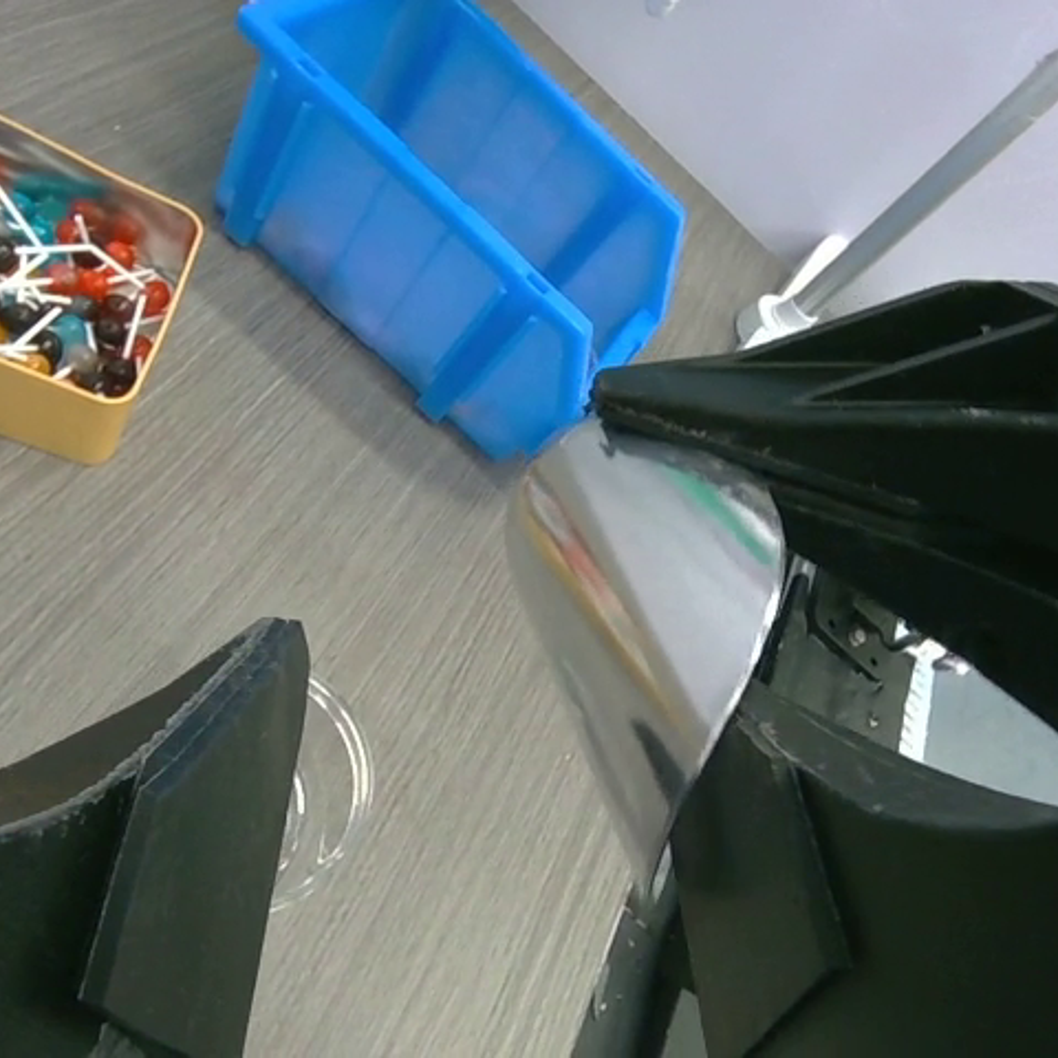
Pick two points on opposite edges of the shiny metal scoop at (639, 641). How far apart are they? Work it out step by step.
Actual size ≈ 3.6 cm
Opposite edges: (560, 674), (780, 583)
Size in the image = √((780 - 560)² + (674 - 583)²) = 238 px
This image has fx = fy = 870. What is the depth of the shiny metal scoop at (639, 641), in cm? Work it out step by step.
Distance = focal length · actual size / size in the image = 870 · 3.6 / 238 = 13.2 cm
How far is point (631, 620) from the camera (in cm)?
12.4
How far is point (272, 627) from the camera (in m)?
0.139
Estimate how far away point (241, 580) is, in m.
0.372
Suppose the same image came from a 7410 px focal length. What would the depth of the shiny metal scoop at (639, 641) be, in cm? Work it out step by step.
Distance = focal length · actual size / size in the image = 7410 · 3.6 / 238 = 112.1 cm
